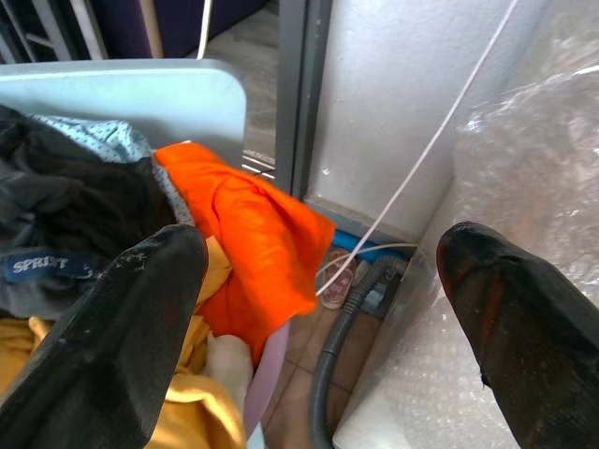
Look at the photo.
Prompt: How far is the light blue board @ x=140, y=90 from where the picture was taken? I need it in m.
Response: It's about 0.362 metres away.

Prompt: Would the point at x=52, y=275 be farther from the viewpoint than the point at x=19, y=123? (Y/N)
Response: N

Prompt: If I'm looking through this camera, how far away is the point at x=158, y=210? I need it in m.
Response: I'd estimate 0.338 metres.

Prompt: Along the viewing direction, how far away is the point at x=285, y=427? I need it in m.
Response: 0.797 metres from the camera.

